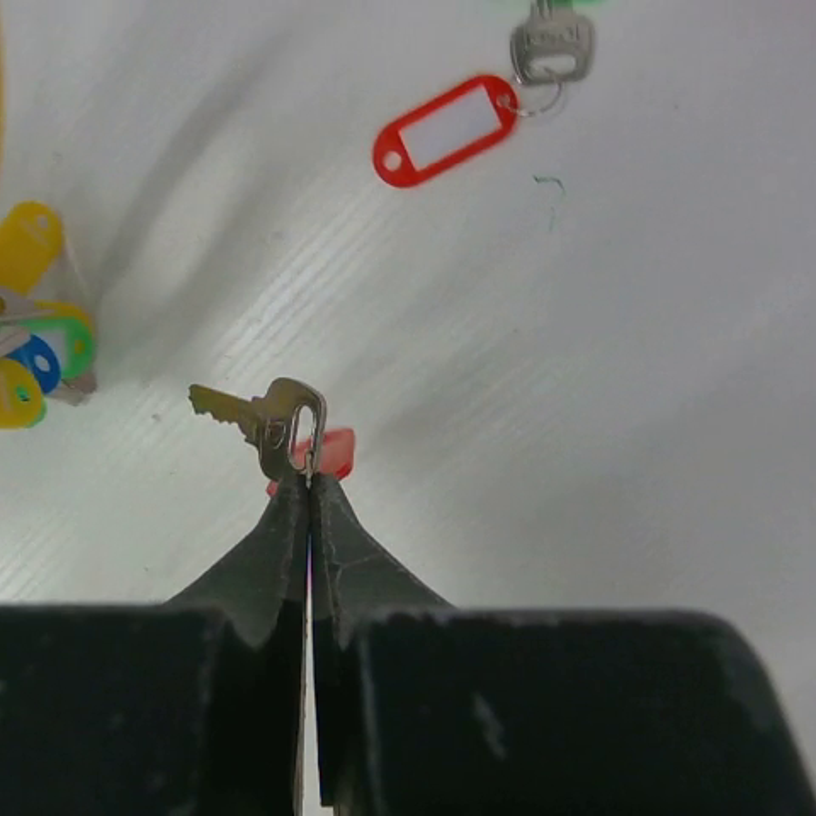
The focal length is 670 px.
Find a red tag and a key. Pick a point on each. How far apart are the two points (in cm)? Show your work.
Red tag: pixel (461, 123), depth ~ 21.1 cm
Key: pixel (555, 33), depth ~ 20.3 cm
Offset in the image plane ~ 3.7 cm
Depth offset = 21.1 - 20.3 = 0.8 cm
Total distance = sqrt(offset in the image plane**2 + depth offset**2) = sqrt(3.7**2 + 0.8**2) = 3.8 cm
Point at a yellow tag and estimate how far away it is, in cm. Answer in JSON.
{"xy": [22, 247], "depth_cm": 22.6}
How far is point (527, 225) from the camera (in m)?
0.211
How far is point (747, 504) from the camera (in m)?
0.205
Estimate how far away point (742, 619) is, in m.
0.209
